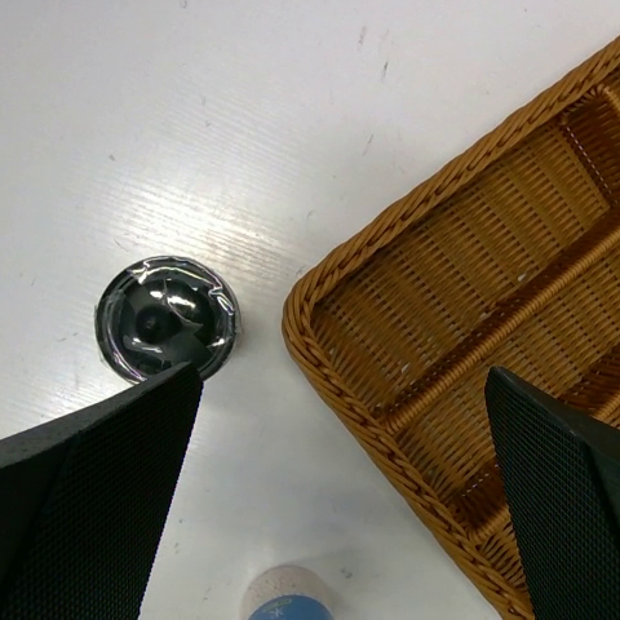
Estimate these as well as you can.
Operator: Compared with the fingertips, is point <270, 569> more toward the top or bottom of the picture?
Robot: bottom
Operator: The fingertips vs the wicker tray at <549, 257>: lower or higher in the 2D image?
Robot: lower
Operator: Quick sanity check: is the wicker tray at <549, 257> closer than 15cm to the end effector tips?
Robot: no
